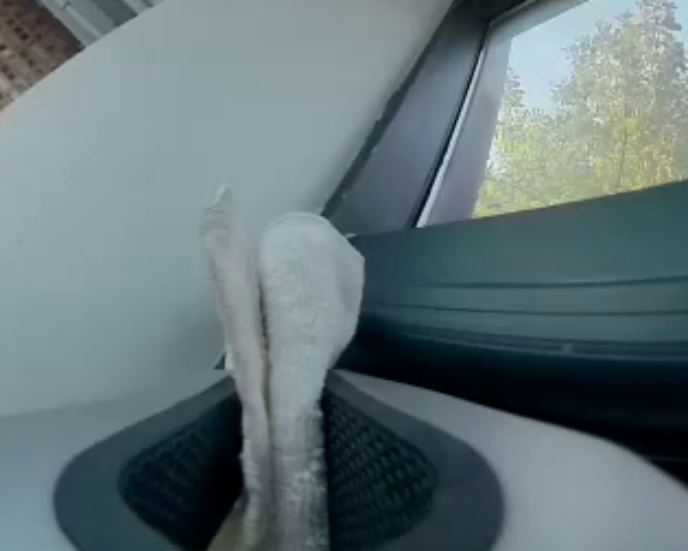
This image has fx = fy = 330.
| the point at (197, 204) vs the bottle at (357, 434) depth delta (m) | can't see any bottle |
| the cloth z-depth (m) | 0.101 |
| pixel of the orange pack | orange pack not visible |
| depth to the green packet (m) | not found |
